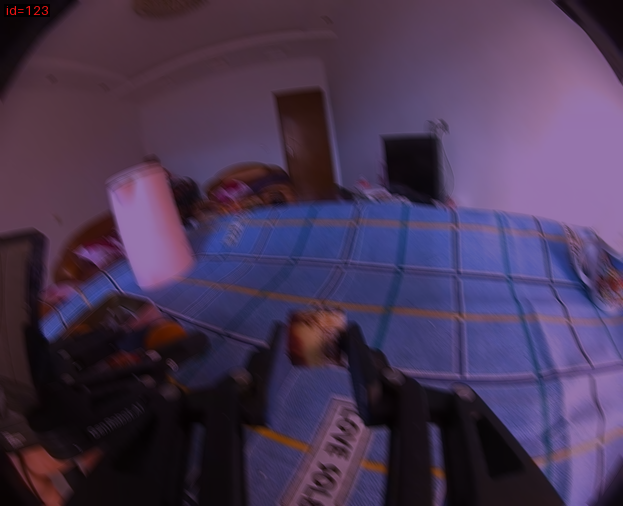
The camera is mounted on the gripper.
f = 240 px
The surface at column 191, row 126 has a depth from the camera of 331 centimetres.
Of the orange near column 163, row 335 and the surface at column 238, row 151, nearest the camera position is the orange near column 163, row 335.
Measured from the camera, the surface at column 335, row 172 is 425 centimetres away.
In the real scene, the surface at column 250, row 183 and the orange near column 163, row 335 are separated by 366 centimetres, point to point.
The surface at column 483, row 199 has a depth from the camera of 111 centimetres.
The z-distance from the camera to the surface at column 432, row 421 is 6 centimetres.
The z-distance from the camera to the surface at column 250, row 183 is 343 centimetres.
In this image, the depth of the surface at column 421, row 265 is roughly 29 centimetres.
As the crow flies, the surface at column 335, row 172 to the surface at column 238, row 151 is 183 centimetres.
